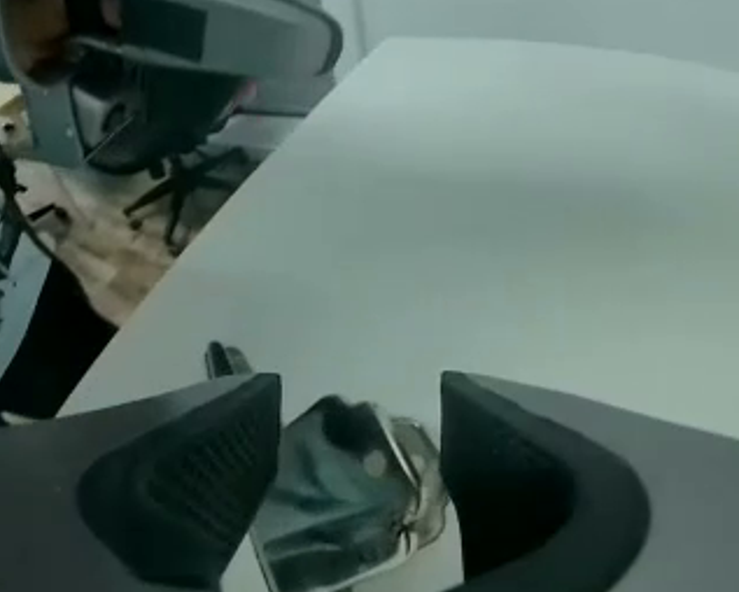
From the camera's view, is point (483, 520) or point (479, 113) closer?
point (483, 520)

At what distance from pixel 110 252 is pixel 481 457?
1867 mm

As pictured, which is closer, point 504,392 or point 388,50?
point 504,392

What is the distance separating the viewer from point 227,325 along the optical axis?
224mm

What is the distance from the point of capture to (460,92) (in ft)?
1.11

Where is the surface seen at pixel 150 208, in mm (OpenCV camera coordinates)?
(-1100, -389, 1554)

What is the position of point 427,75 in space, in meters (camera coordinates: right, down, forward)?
(0.074, -0.267, 0.371)

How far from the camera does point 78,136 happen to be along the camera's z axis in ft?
0.40

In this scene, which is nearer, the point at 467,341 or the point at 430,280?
the point at 467,341

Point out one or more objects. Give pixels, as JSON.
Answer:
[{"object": "metal clip", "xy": [341, 509]}]

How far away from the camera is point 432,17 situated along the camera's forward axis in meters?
0.83

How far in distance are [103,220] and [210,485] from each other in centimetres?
207.4

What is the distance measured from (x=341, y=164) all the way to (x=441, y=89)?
0.549 ft

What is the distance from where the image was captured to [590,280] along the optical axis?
19.9cm

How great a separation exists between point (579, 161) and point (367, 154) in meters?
0.19

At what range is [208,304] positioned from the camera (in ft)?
0.77

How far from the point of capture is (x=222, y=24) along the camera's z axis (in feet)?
0.28

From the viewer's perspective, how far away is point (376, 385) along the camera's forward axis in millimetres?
191
